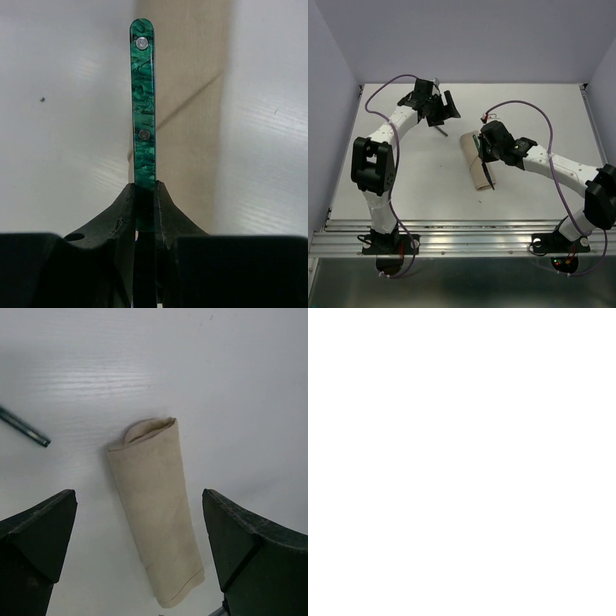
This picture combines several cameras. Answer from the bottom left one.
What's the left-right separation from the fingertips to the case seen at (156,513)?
My estimate is 1.6 centimeters to the right.
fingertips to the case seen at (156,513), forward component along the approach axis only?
6.5 centimeters more.
